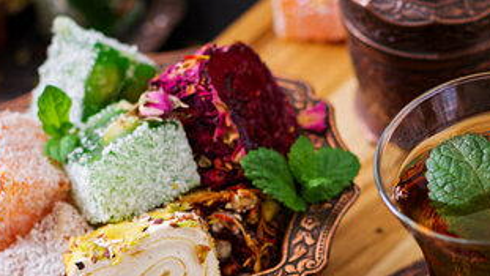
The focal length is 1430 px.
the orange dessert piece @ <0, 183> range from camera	17.0in
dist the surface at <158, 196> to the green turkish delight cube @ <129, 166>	0.5in
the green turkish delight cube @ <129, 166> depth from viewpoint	16.9in
